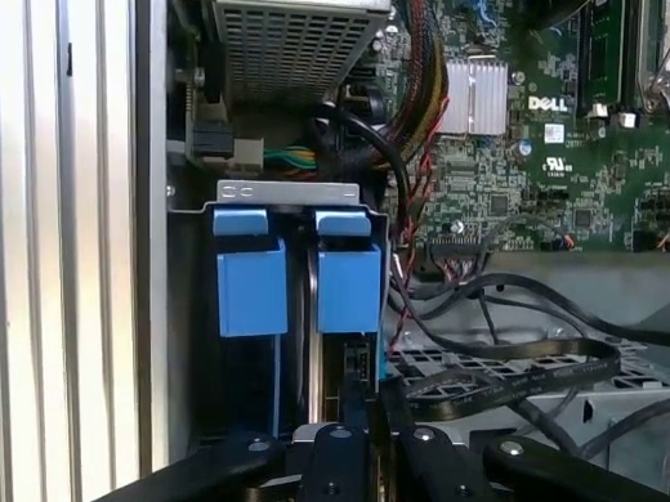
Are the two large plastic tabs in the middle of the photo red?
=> No, they are blue.
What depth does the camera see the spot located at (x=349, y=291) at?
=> 0.161 metres
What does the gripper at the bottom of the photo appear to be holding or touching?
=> Its fingers appear to be at a dark cable connector near the bottom of the drive bay.
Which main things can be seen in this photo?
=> Circuit board, cables, blue tabs, perforated metal box, metal case, black gripper
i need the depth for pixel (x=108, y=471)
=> 0.297 metres
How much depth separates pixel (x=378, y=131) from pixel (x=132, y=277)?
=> 0.069 metres
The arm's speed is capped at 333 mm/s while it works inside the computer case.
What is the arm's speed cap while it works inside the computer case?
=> The arm's speed is capped at 333 mm/s.
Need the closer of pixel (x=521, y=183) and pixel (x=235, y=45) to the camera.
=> pixel (x=235, y=45)
